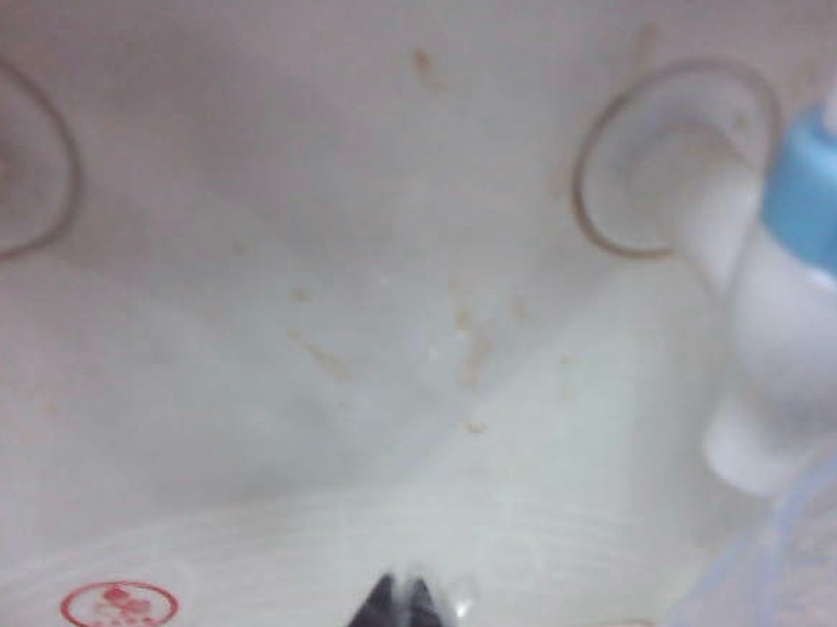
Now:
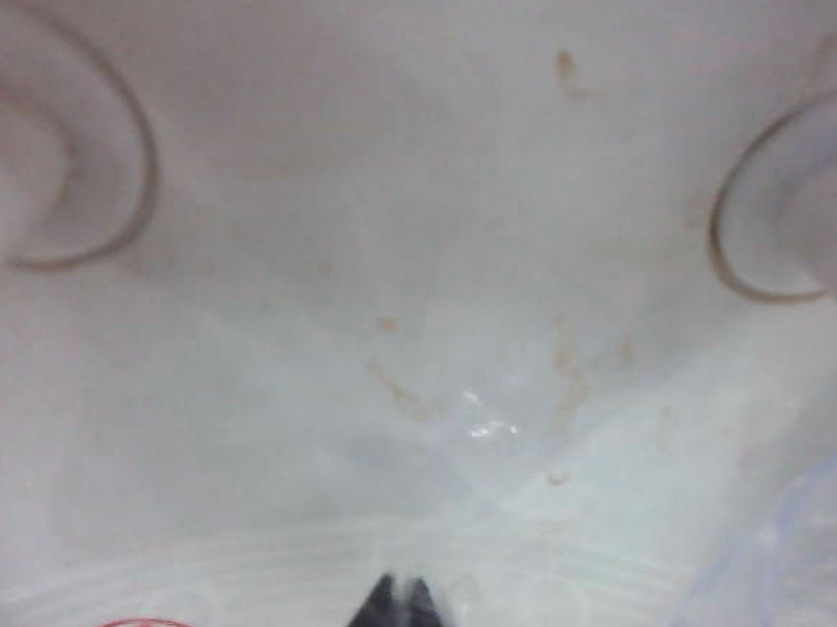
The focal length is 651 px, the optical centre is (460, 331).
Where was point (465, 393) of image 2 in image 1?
[381, 354]
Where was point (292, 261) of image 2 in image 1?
[210, 243]
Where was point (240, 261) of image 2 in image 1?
[163, 245]
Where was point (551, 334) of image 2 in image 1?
[450, 296]
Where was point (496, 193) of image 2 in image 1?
[384, 174]
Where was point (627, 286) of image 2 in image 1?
[511, 250]
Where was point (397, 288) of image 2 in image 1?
[307, 262]
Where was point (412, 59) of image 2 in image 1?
[294, 63]
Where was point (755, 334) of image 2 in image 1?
[629, 286]
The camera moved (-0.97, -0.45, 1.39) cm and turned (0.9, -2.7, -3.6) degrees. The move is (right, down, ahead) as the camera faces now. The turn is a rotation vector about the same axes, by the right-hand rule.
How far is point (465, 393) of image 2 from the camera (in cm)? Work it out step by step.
Match in image 1: (381, 354)
Lens distortion: small
Corrected for the turn = (381, 354) rotated by (-0.9, 2.7, 3.6) degrees = (410, 360)
Parallax in x = 410 − 465 = -55 px
Pixels from centre = 410 − 460 = -50 px
Depth = (focal length × move right − pixels from centre × move ahead) ÷ parallax = (651 × (-0.97) − (-50) × 1.39) ÷ (-55) = (-631.47 − (-69.5)) ÷ (-55) = -561.97 ÷ (-55) = 10.2 cm
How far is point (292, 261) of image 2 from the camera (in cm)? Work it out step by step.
Match in image 1: (210, 243)
Lens distortion: small
Corrected for the turn = (210, 243) rotated by (-0.9, 2.7, 3.6) degrees = (251, 240)
Parallax in x = 251 − 292 = -41 px
Pixels from centre = 251 − 460 = -209 px
Depth = (focal length × move right − pixels from centre × move ahead) ÷ parallax = (651 × (-0.97) − (-209) × 1.39) ÷ (-41) = (-631.47 − (-290.51)) ÷ (-41) = -340.96 ÷ (-41) = 8.3 cm
